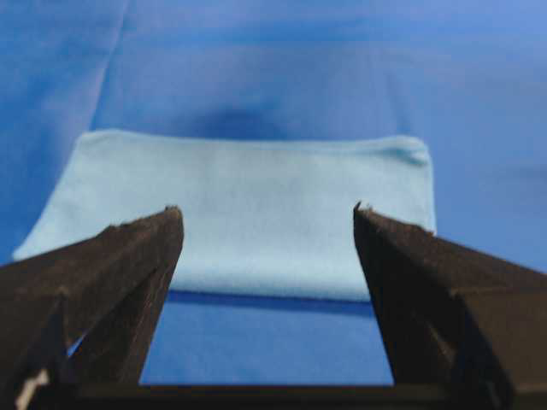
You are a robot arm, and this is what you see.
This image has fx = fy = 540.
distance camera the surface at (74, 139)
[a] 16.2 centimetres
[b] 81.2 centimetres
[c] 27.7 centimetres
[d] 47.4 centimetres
d
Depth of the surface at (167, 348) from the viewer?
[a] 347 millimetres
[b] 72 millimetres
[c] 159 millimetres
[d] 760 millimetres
a
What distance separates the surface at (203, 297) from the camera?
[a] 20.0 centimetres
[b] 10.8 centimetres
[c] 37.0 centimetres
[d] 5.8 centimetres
c
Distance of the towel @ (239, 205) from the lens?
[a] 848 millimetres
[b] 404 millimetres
b
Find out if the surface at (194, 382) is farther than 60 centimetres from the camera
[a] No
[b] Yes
a
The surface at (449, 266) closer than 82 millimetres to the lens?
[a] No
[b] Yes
a
